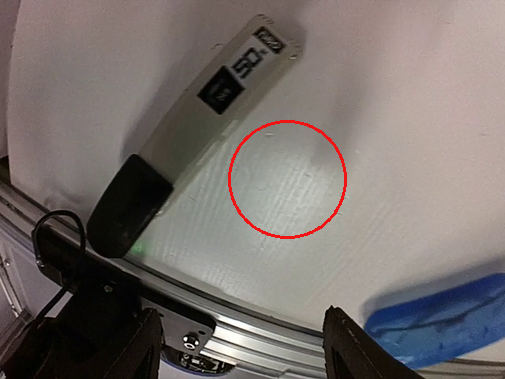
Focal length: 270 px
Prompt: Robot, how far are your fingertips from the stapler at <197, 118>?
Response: 3.3 in

